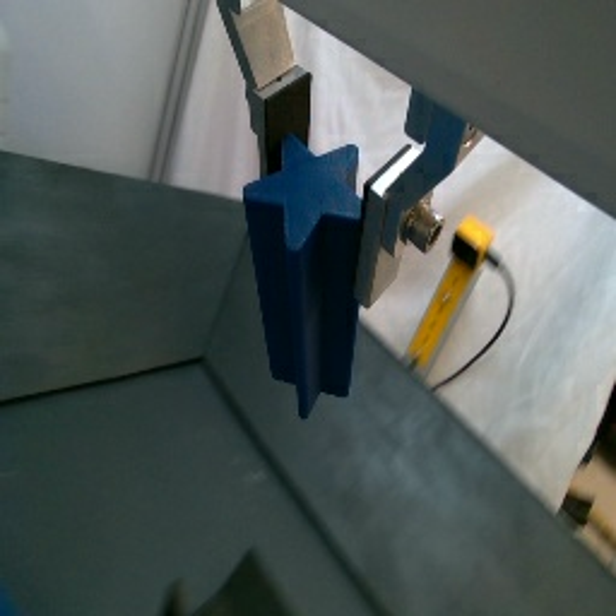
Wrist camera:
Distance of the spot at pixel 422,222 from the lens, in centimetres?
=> 10.5 cm
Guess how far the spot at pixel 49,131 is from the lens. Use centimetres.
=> 83.2 cm
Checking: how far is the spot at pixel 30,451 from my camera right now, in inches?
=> 14.9 in
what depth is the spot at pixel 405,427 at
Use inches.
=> 19.8 in
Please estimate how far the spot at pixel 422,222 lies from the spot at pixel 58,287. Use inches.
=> 18.3 in
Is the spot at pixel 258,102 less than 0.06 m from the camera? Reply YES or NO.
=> NO
